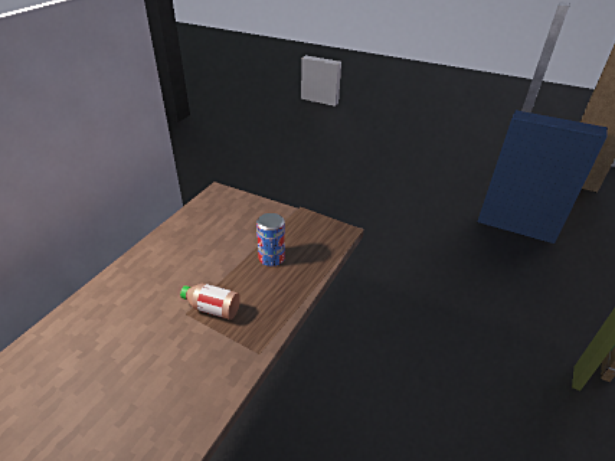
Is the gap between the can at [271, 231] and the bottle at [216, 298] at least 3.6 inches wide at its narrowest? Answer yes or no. yes
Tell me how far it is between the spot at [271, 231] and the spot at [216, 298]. 8.1 inches
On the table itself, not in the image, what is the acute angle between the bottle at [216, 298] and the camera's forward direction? 73°
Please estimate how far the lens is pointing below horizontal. 38°
